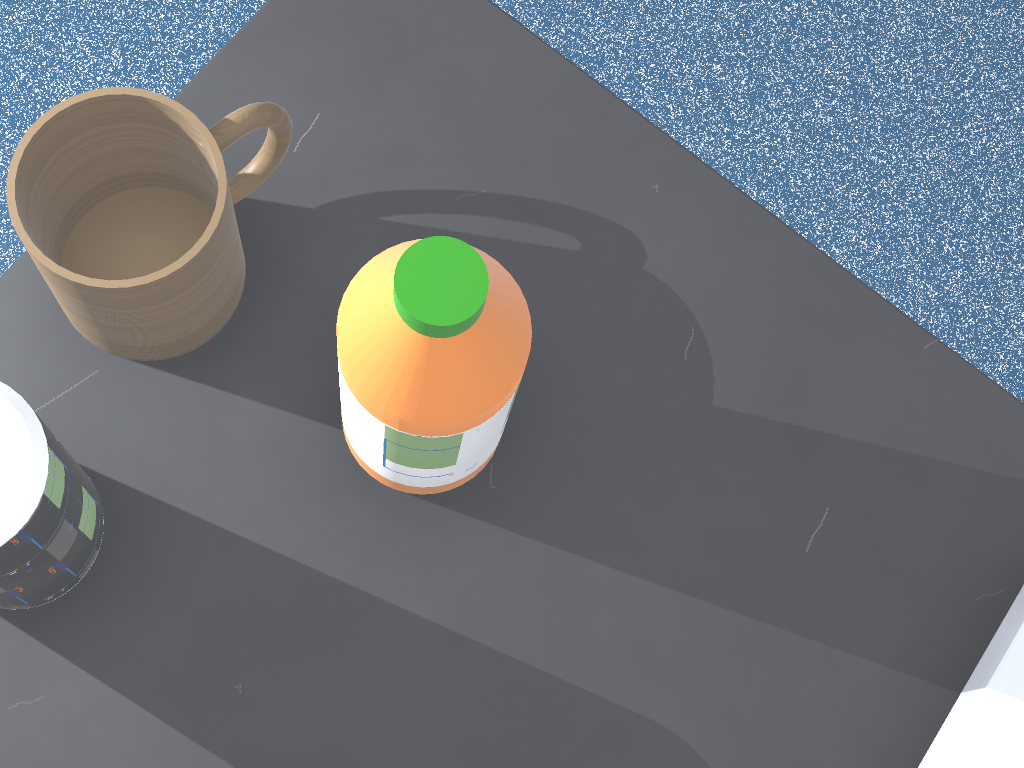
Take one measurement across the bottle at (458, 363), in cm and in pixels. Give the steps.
True size ≈ 6.4 cm
Endpoints: (339, 370), (527, 359)
Size in pixels = √((527 - 339)² + (370 - 359)²) = 188 px
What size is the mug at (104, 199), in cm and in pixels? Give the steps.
True size ≈ 9.4 cm
Endpoints: (9, 169), (241, 244)
Size in pixels = √((241 - 9)² + (244 - 169)²) = 244 px
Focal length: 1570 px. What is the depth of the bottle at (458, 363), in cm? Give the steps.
Distance from the camera = focal length · true size / size in pixels = 1570 · 6.4 / 188 = 53.4 cm
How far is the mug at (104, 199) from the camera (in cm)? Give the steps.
Distance from the camera = focal length · true size / size in pixels = 1570 · 9.4 / 244 = 60.5 cm
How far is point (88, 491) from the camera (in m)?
0.600
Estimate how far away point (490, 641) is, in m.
0.636
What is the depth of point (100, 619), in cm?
62.5
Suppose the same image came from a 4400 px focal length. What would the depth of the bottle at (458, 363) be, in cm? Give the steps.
Distance from the camera = focal length · true size / size in pixels = 4400 · 6.4 / 188 = 149.8 cm
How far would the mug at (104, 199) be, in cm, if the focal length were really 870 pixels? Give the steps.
Distance from the camera = focal length · true size / size in pixels = 870 · 9.4 / 244 = 33.5 cm
